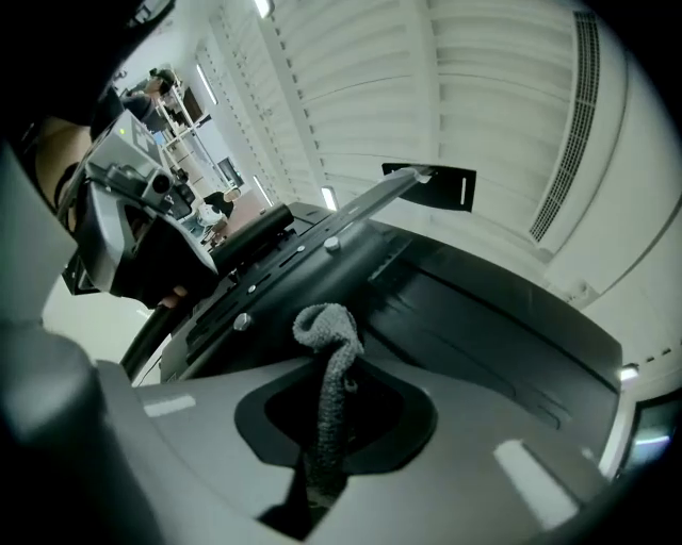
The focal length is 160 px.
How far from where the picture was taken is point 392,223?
2066 mm

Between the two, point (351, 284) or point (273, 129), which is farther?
point (273, 129)

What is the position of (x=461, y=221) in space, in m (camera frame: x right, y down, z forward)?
(1.155, -0.495, 1.305)

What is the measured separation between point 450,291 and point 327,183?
9.144 feet

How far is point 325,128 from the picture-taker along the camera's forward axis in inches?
64.61

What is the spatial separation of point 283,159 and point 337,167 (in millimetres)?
1681

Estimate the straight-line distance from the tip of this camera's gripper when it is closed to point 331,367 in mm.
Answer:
18

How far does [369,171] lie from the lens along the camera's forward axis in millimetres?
1738

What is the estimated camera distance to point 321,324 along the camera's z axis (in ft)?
0.33

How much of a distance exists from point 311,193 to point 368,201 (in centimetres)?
328.6

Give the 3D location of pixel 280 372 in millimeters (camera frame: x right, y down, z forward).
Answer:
(-31, 50, 72)

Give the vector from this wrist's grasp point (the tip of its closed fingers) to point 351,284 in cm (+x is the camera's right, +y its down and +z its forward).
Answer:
(1.4, -4.4, 2.1)

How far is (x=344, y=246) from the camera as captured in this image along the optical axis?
129mm

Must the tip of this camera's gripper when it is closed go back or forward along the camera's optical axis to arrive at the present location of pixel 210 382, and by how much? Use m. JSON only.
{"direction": "back", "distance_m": 0.059}

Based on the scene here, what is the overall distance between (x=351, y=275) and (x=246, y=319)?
84 mm

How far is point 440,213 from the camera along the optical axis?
1.44m

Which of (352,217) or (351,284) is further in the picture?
(352,217)

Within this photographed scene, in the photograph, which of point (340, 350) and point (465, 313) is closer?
point (340, 350)

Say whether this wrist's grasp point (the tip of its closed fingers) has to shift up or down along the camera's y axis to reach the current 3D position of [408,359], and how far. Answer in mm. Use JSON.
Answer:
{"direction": "down", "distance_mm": 46}

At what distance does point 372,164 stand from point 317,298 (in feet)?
6.59

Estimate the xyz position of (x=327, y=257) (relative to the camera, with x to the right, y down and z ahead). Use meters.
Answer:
(-0.011, -0.013, 0.125)

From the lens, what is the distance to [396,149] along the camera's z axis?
1287 mm

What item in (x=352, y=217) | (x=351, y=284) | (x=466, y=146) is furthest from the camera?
(x=466, y=146)

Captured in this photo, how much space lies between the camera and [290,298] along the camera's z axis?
0.11 meters

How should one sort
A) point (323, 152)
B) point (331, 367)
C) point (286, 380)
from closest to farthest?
1. point (286, 380)
2. point (331, 367)
3. point (323, 152)

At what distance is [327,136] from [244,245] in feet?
7.50

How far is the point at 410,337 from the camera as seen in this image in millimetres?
182
